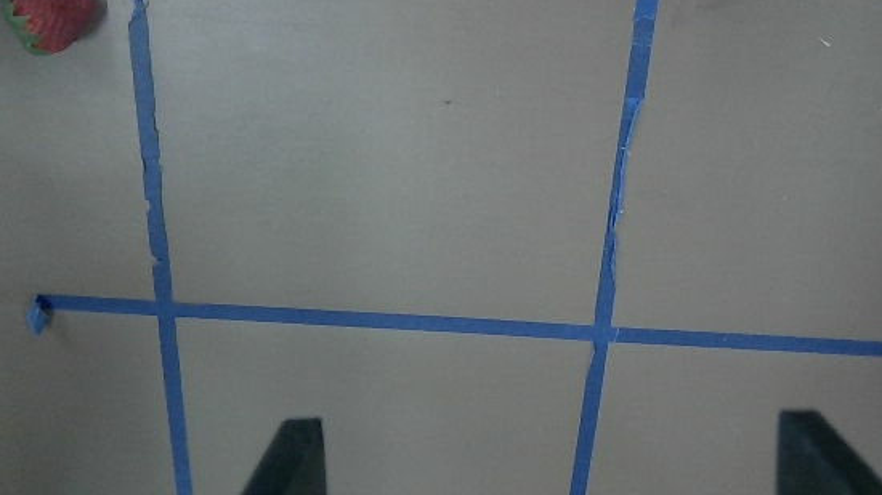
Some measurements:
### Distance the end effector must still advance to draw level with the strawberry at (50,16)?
187 mm or so.

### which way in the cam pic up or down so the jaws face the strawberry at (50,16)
Direction: up.

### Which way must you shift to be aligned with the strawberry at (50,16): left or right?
For the strawberry at (50,16), it's left.

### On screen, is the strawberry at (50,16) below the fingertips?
No.

